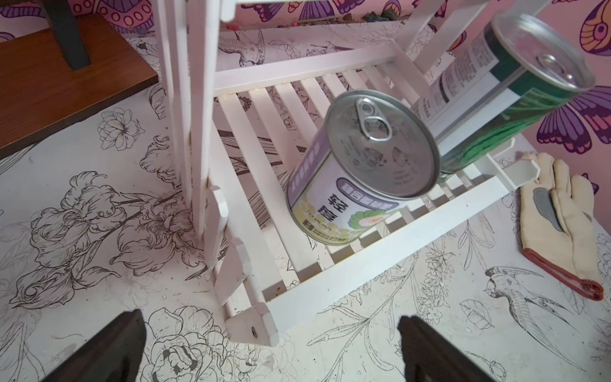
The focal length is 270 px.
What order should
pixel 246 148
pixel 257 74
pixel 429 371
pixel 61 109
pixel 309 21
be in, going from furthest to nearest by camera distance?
pixel 309 21 > pixel 61 109 > pixel 257 74 > pixel 246 148 > pixel 429 371

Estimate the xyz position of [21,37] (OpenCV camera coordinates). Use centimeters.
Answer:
(-38.6, -19.6, 30.9)

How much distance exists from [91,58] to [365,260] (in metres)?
0.425

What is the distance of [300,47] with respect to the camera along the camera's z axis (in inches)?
20.06

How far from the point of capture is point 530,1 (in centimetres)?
24.3

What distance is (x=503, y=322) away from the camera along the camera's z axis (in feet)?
1.337

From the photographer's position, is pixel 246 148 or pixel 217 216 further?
pixel 246 148

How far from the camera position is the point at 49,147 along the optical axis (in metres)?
0.284

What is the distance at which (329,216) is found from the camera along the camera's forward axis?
182 millimetres

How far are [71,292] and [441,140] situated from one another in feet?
1.208

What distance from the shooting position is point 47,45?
317mm

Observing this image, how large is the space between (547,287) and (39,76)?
2.523 feet

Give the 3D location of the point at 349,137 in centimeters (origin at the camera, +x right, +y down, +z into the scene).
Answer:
(2.5, -3.0, 16.1)

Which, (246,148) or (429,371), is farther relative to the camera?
(246,148)

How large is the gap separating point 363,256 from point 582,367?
1.381ft

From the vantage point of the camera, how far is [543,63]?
196 millimetres

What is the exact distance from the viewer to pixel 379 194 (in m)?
0.150

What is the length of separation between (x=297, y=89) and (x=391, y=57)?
13.2cm

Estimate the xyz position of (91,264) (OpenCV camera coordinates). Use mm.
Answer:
(-224, 72, 259)

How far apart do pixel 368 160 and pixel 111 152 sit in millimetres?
318

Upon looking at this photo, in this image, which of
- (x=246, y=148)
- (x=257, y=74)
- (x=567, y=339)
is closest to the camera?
(x=246, y=148)

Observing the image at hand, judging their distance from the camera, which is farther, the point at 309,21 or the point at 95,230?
the point at 309,21

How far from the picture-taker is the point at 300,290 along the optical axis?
7.25 inches
